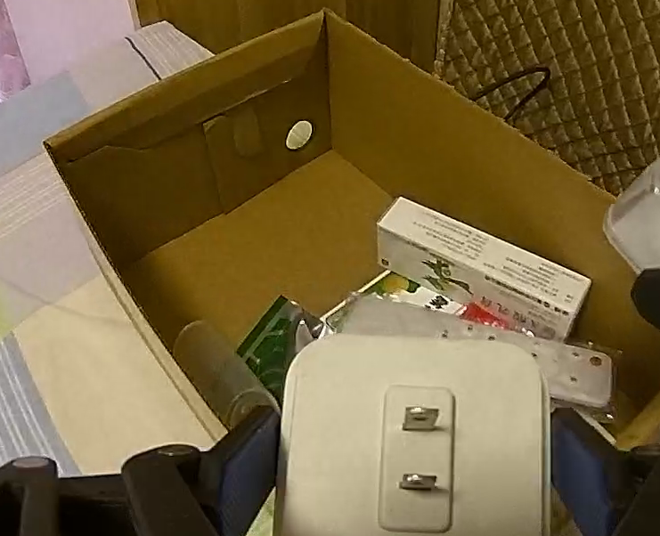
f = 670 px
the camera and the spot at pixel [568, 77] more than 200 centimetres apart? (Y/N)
N
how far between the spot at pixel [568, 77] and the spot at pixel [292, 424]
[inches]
30.0 inches
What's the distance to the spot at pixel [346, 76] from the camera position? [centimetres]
45.5 centimetres
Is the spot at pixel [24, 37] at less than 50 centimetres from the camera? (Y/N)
N
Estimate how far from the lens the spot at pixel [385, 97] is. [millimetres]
426 millimetres
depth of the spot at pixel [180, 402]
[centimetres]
39.9 centimetres
